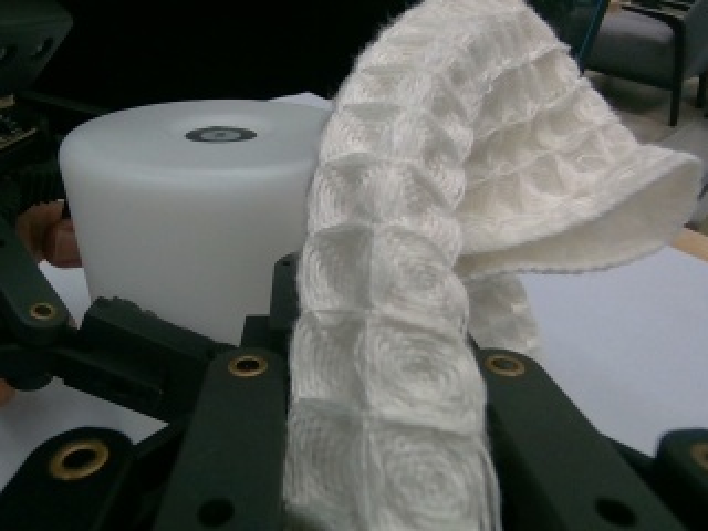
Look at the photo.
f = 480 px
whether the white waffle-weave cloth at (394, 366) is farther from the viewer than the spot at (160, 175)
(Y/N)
N
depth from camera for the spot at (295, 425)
The z-distance from the camera to the spot at (295, 425) is 6.6 cm.
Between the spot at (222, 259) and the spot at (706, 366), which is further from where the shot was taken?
Out of the spot at (706, 366) and the spot at (222, 259), the one further from the camera is the spot at (706, 366).
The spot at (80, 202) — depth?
From the lens, the spot at (80, 202) is about 13.7 cm away.
